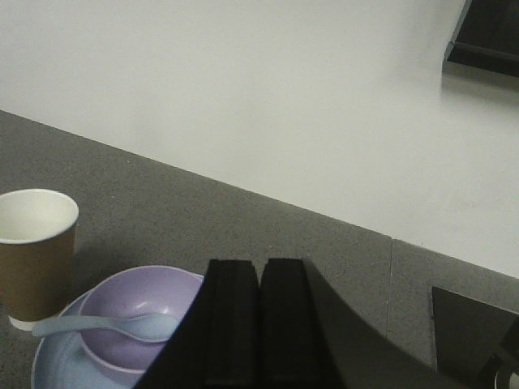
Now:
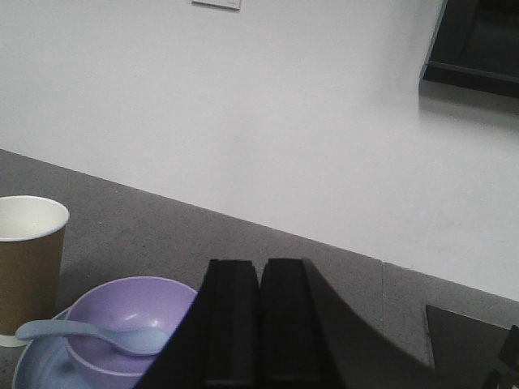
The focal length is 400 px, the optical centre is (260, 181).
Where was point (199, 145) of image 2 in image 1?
[209, 117]
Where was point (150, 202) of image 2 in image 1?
[162, 173]
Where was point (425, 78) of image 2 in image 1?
[450, 59]
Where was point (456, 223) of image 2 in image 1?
[470, 204]
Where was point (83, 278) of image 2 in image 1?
[98, 258]
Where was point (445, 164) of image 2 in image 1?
[464, 144]
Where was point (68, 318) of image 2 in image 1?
[81, 311]
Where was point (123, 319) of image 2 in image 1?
[135, 307]
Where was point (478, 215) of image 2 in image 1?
[494, 198]
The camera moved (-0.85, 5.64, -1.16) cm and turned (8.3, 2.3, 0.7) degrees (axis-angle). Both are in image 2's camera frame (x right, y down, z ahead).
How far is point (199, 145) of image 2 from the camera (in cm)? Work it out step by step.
Match in image 1: (209, 117)
Lens distortion: small
With the camera's turn undone = (209, 117) rotated by (-8.3, -2.3, -0.7) degrees = (193, 176)
Parallax in y = 176 - 145 = 31 px
Pixels from centre = 176 - 181 = -5 px
Depth = (focal length × move down - pixels from centre × move ahead) / parallax = (400 × 5.64 - (-5) × (-1.16)) / 31 = (2256 - 5.8) / 31 = 2250.2 / 31 = 72.6 cm
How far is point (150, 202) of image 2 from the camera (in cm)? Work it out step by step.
Match in image 1: (162, 173)
Lens distortion: small
With the camera's turn undone = (162, 173) rotated by (-8.3, -2.3, -0.7) degrees = (144, 233)
Parallax in y = 233 - 202 = 31 px
Pixels from centre = 233 - 181 = 52 px
Depth = (focal length × move down - pixels from centre × move ahead) / parallax = (400 × 5.64 - 52 × (-1.16)) / 31 = (2256 - (-60.32)) / 31 = 2316.32 / 31 = 74.7 cm
